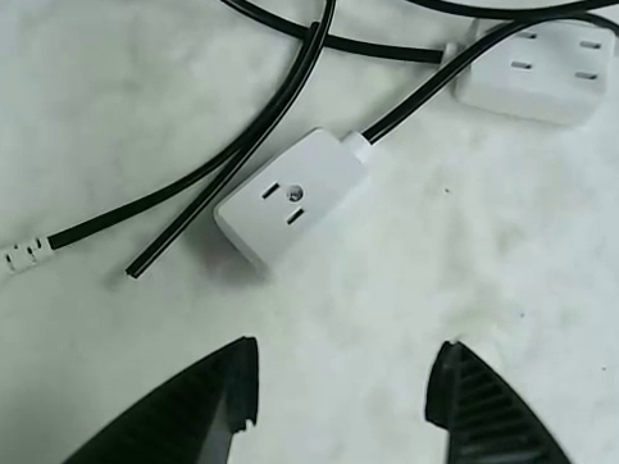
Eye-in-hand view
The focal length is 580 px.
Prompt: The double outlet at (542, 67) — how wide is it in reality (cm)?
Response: 4.2

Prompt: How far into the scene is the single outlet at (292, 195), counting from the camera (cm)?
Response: 18.7

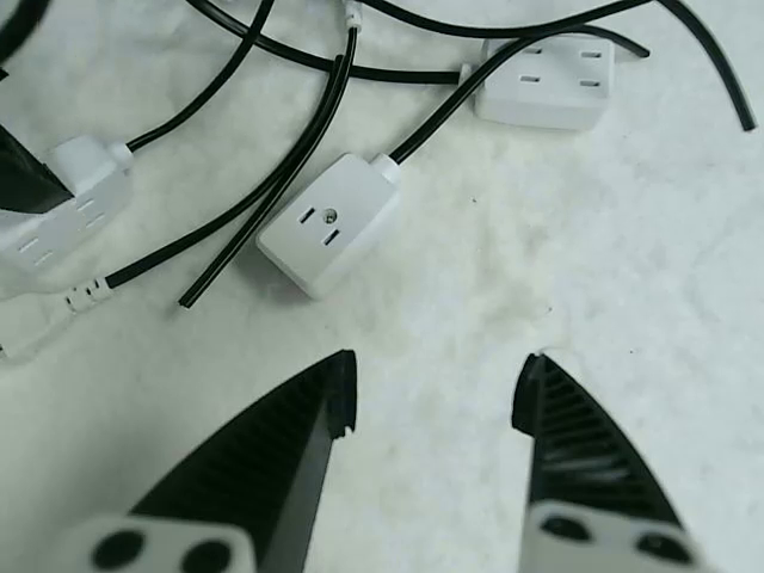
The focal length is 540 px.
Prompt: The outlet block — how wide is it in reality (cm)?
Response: 4.4

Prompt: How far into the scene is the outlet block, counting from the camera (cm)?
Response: 19.8

